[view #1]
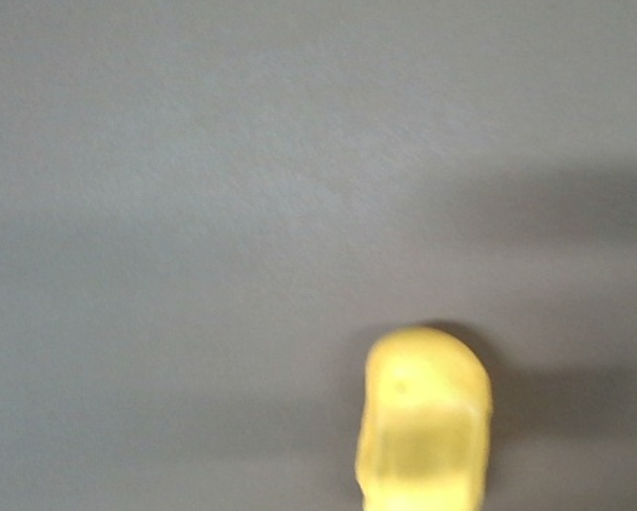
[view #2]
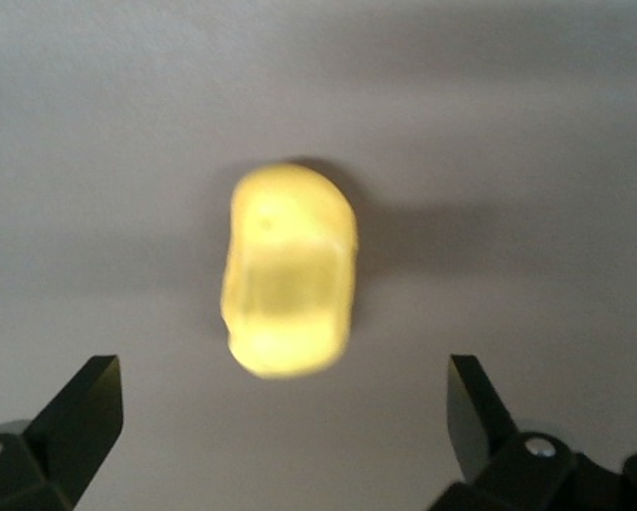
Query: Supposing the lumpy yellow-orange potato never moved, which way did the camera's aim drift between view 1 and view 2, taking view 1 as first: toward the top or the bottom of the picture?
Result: The bottom
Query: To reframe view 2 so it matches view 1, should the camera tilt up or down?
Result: Up
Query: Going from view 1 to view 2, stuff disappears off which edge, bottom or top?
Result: Top
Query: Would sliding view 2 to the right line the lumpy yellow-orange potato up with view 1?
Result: Yes
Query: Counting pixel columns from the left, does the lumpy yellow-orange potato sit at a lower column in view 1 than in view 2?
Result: No
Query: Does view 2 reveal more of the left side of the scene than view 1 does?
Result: No
